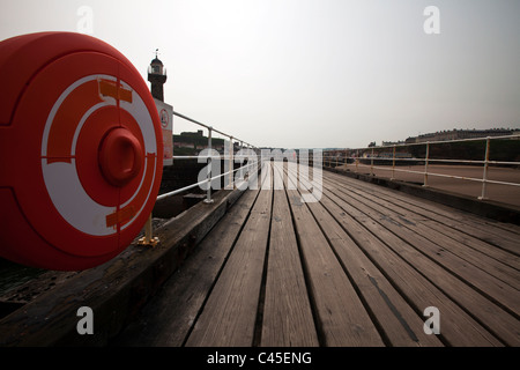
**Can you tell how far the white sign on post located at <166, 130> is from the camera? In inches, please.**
101.8

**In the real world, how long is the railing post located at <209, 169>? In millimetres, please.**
1041

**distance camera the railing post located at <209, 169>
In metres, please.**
3.927

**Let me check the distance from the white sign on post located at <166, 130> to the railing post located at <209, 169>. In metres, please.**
1.378

